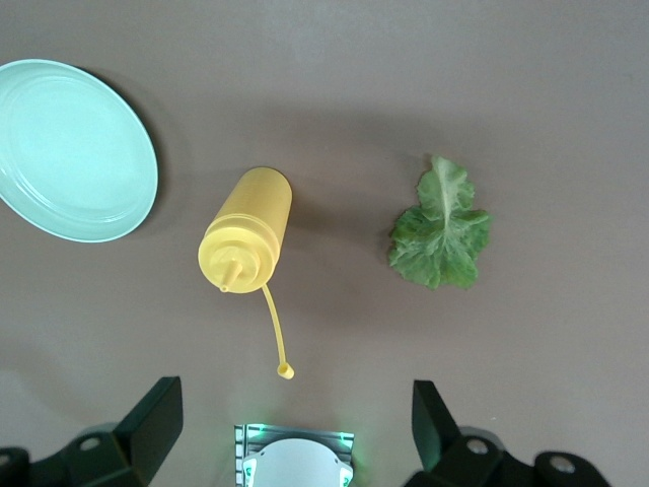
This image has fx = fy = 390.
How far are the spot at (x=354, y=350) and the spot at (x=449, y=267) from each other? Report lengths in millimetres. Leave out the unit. 186
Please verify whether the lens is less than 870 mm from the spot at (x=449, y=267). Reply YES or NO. YES
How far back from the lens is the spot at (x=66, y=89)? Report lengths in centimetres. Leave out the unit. 40.6
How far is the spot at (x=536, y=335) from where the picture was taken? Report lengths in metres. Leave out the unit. 0.539
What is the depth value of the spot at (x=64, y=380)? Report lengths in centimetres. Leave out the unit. 61.2
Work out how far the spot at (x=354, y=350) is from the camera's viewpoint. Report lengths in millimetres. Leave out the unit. 562
